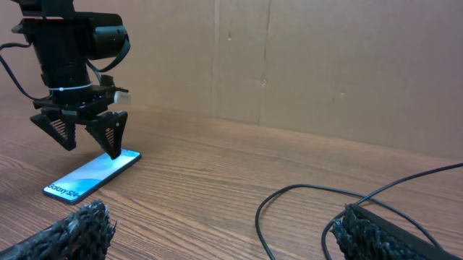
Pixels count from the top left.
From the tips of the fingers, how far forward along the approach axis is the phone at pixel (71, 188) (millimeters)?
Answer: Approximately 232 mm
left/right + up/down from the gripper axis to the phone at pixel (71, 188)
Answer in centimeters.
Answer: Left 26.1 cm, down 17.6 cm
